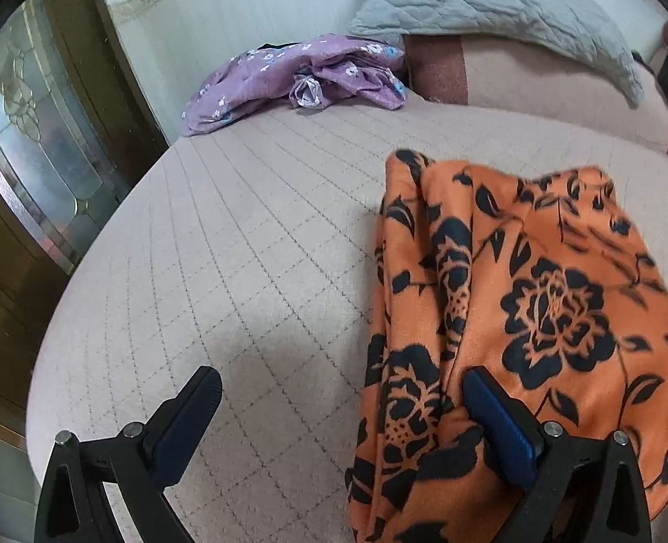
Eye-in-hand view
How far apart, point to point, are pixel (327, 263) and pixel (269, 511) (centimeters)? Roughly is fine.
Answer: 17 cm
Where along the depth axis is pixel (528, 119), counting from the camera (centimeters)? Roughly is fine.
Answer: 36 cm
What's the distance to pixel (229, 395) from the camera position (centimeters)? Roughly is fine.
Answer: 16 cm
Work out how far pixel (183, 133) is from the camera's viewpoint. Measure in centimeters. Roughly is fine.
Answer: 51 cm
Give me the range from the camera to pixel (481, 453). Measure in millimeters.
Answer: 73 mm
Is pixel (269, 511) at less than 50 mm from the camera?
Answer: no
